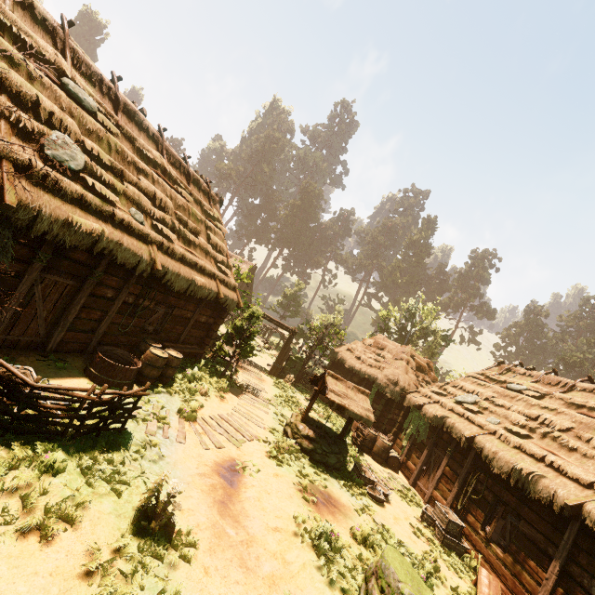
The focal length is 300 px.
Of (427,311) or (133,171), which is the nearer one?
(133,171)

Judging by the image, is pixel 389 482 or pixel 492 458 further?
pixel 389 482

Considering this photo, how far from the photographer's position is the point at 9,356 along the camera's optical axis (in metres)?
6.48

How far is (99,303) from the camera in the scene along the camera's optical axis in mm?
8680

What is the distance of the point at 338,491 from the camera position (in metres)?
9.44

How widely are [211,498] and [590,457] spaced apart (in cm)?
1092

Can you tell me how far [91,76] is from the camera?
8.99m

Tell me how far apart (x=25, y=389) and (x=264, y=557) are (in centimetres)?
560

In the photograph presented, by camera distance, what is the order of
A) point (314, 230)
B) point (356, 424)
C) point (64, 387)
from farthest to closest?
point (314, 230)
point (356, 424)
point (64, 387)

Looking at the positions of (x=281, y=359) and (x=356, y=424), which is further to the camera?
(x=281, y=359)

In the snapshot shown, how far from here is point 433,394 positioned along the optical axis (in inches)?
636

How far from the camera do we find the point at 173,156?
1252 centimetres

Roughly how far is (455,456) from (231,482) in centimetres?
1000

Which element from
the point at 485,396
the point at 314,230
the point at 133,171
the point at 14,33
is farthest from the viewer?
the point at 314,230

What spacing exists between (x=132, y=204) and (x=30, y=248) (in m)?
3.19

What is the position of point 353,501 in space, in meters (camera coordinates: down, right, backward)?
(6.40, 1.77, -9.34)

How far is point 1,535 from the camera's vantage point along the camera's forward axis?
361cm

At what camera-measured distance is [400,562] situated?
5.65 meters

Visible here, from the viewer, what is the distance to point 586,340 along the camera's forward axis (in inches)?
1706

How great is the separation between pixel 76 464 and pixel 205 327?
941 cm

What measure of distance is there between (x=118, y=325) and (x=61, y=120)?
581 cm

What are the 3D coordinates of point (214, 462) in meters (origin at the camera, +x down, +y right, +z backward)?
(4.15, -2.09, -7.48)

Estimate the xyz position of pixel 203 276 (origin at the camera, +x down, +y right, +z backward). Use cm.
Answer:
(-86, -386, -1218)
